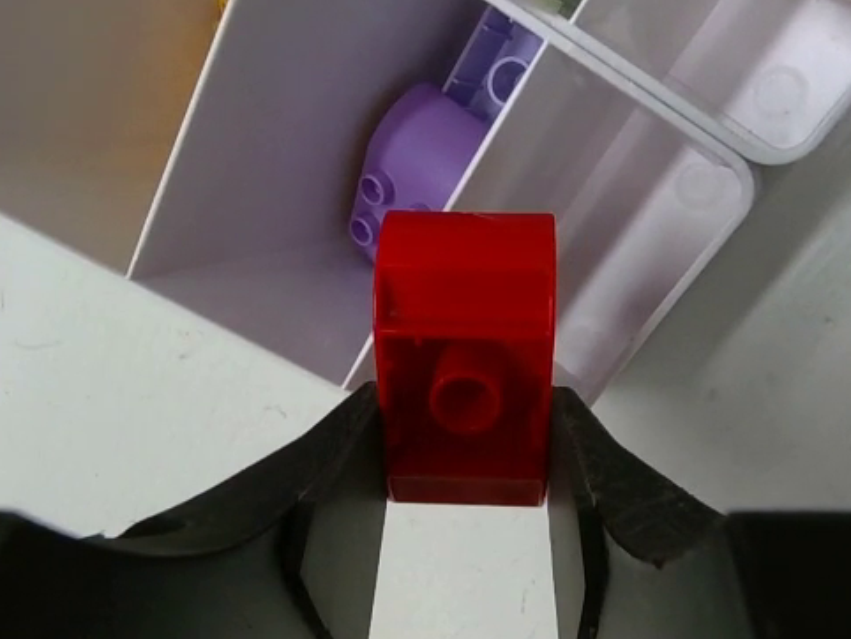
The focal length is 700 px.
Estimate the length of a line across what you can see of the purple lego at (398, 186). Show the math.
True span ≈ 5.1 cm
Edge pixels: (362, 248), (451, 98)
Span in the image = √((451 - 362)² + (248 - 98)²) = 174 px
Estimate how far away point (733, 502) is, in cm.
22.7
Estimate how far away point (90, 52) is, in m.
0.163
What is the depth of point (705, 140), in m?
0.135
